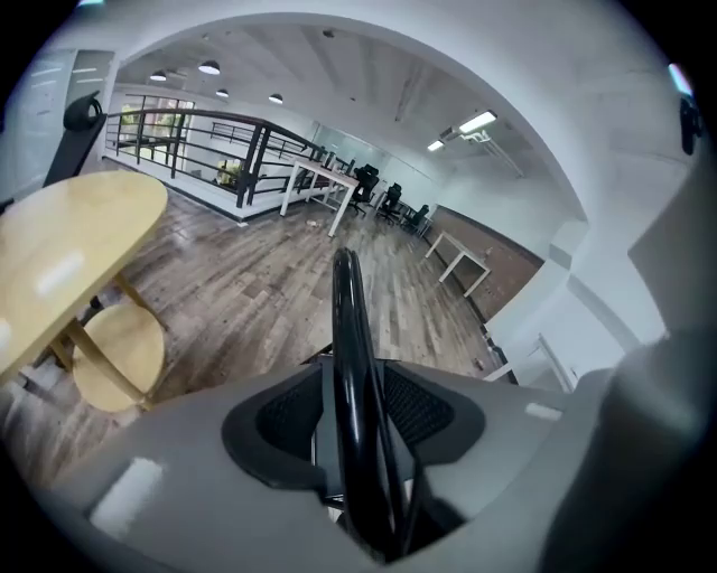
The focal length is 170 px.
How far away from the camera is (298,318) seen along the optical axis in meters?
1.03

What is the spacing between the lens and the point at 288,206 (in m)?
2.40

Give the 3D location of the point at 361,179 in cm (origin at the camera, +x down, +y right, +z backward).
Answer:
(-231.8, 17.4, -345.5)

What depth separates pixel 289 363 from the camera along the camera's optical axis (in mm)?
798

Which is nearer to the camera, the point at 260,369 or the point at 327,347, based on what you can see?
the point at 327,347

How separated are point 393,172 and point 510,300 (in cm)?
523.3

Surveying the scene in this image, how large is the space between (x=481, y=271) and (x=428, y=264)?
1.09 m

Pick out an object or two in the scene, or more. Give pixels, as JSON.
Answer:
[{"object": "backrest", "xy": [347, 368]}]

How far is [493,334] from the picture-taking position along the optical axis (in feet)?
6.51

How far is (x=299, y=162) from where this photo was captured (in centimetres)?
166.6

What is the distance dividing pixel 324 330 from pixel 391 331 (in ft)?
1.90

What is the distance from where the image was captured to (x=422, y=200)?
5.50 m

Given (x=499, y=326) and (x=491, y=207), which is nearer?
(x=499, y=326)

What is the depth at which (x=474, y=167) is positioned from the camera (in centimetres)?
394.4

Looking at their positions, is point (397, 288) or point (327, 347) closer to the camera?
point (327, 347)

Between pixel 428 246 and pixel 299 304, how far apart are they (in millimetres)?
5079

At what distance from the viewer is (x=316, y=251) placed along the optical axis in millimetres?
1757

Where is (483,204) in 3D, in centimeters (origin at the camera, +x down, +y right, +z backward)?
(-190.0, 314.9, -328.6)
